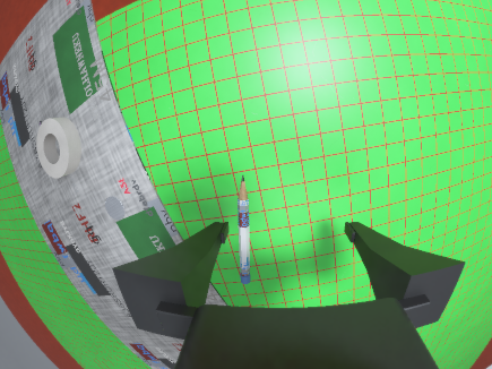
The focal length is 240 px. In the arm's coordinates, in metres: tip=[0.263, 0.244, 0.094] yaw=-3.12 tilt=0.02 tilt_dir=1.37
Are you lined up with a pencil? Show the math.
Pencil: at (243, 233)
Going straight down, the gripper lands at: (284, 199)
Offset right in the image ≈ -0.035 m
Offset up in the image ≈ -0.028 m
Image right, in the arm's axes = (cos(yaw), sin(yaw)) = (cos(-3.12), sin(-3.12)) = (-1.000, -0.022)
Image up, in the arm's axes = (-sin(yaw), cos(yaw)) = (0.022, -1.000)
Move = offset right × image right + offset up × image up = -0.035 × (-1.000, -0.022) + (-0.028) × (0.022, -1.000) = (0.034, 0.029) m
Target = tip + move = (0.263, 0.244) + (0.034, 0.029) = (0.297, 0.273) m
Distance to move = √(0.034² + 0.029²) = 0.045 m
Lined up (within 0.02 m)? 0.045 ≥ 0.02, so no
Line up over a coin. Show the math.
Coin: at (114, 207)
Going straight down, the gripper lands at: (284, 199)
Offset right in the image ≈ -0.166 m
Offset up in the image ≈ -0.016 m
Image right, in the arm's axes = (cos(yaw), sin(yaw)) = (cos(-3.12), sin(-3.12)) = (-1.000, -0.022)
Image up, in the arm's axes = (-sin(yaw), cos(yaw)) = (0.022, -1.000)
Move = offset right × image right + offset up × image up = -0.166 × (-1.000, -0.022) + (-0.016) × (0.022, -1.000) = (0.166, 0.020) m
Target = tip + move = (0.263, 0.244) + (0.166, 0.020) = (0.429, 0.264) m
Distance to move = √(0.166² + 0.020²) = 0.167 m
Already lined up (within 0.02 m)? 0.167 ≥ 0.02, so no
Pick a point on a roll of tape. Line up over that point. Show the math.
Roll of tape: at (66, 143)
Going straight down, the gripper lands at: (284, 199)
Offset right in the image ≈ -0.208 m
Offset up in the image ≈ 0.052 m
Image right, in the arm's axes = (cos(yaw), sin(yaw)) = (cos(-3.12), sin(-3.12)) = (-1.000, -0.022)
Image up, in the arm's axes = (-sin(yaw), cos(yaw)) = (0.022, -1.000)
Move = offset right × image right + offset up × image up = -0.208 × (-1.000, -0.022) + 0.052 × (0.022, -1.000) = (0.209, -0.047) m
Target = tip + move = (0.263, 0.244) + (0.209, -0.047) = (0.472, 0.197) m
Distance to move = √(0.209² + (-0.047)²) = 0.214 m
Already lined up (within 0.02 m)? 0.214 ≥ 0.02, so no
